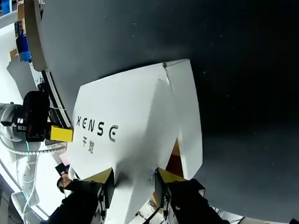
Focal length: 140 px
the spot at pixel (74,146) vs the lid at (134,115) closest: lid at (134,115)
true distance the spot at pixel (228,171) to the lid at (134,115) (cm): 14.4
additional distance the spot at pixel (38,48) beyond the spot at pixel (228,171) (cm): 101.0
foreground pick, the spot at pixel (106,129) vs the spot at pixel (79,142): spot at pixel (106,129)
